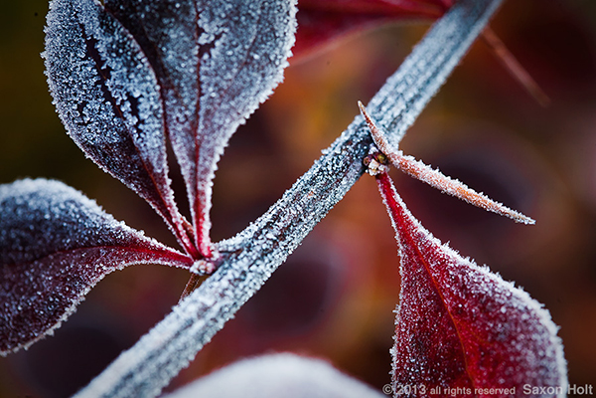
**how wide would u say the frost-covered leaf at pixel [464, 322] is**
9 mm

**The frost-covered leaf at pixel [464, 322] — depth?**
40 mm

